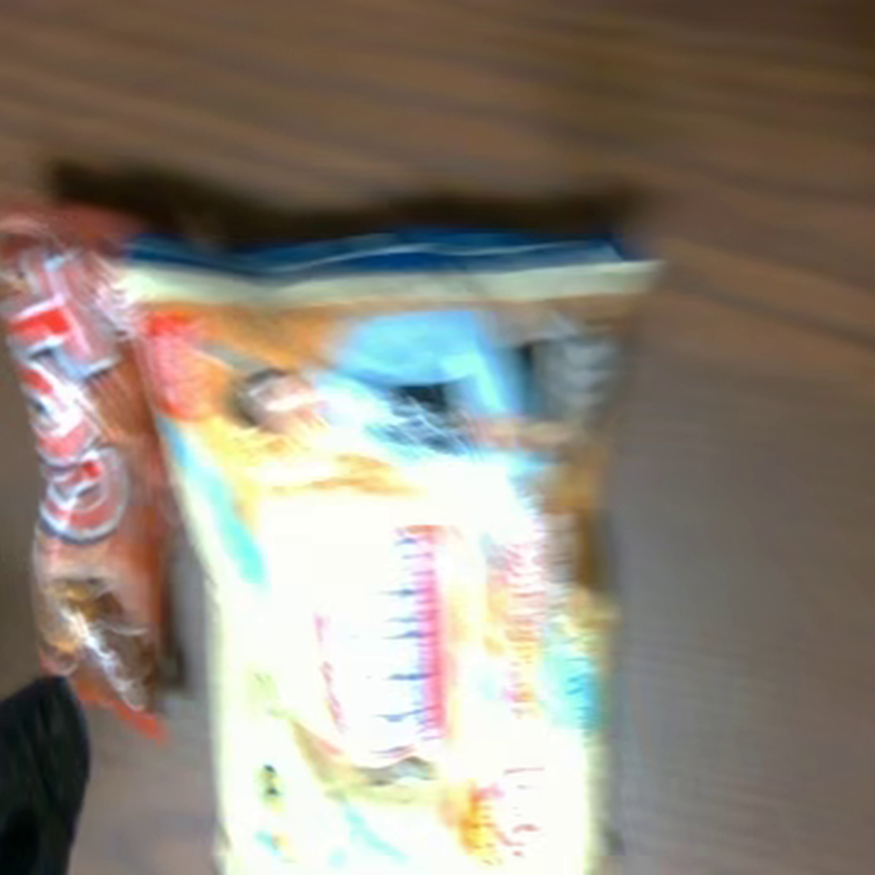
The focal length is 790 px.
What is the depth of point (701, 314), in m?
0.222
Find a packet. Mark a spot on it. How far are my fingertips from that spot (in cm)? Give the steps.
Where the fingertips would meet: pixel (457, 723), depth ~ 9.5 cm
Packet: pixel (103, 591), depth ~ 25.4 cm
Forward = object depth - fingertip depth = 25.4 - 9.5 = 15.9 cm
Right of the fingertips ~ -11.5 cm
Down from the fingertips ~ 1.6 cm
Distance = sqrt(forward**2 + right**2 + down**2) = sqrt(15.9**2 + (-11.5)**2 + 1.6**2) = 19.7 cm
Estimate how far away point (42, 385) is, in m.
0.228
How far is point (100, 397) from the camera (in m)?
0.227
